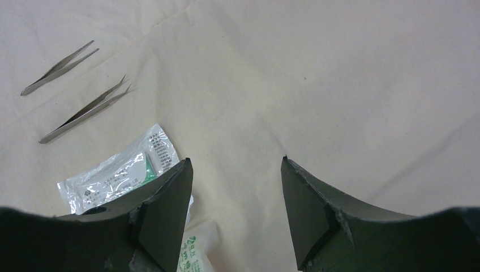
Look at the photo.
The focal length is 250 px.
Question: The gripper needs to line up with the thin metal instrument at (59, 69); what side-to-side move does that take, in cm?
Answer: Left: 21.1 centimetres.

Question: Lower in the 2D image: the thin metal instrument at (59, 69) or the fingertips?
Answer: The fingertips.

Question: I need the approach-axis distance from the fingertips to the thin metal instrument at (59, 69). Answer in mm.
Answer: 161 millimetres.

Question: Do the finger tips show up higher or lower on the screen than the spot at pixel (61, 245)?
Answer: Higher.

